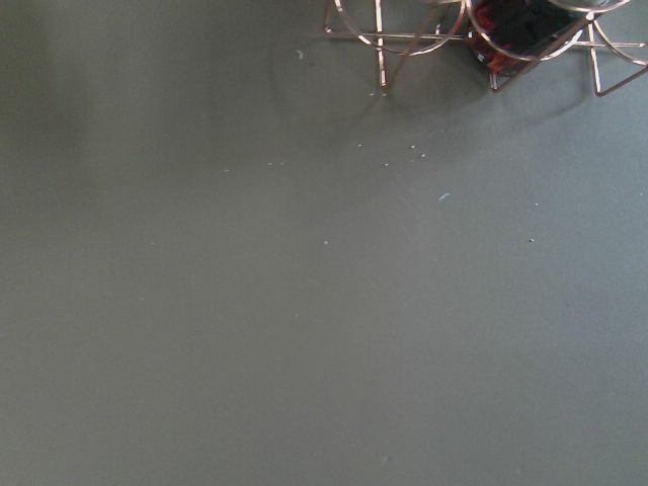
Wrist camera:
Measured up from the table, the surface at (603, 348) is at 0.000 m.
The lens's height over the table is 0.344 m.
